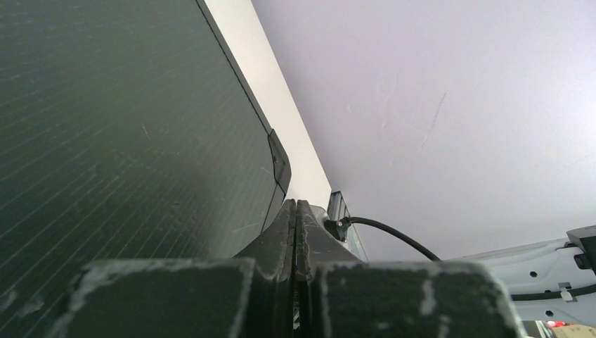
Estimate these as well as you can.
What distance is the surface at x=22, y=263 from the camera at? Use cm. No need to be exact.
14 cm

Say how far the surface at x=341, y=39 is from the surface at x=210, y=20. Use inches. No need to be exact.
13 in

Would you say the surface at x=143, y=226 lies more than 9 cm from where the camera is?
yes

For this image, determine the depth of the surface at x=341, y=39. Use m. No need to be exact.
0.65 m

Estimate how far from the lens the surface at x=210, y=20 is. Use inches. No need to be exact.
15 in

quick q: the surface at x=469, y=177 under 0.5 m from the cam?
no

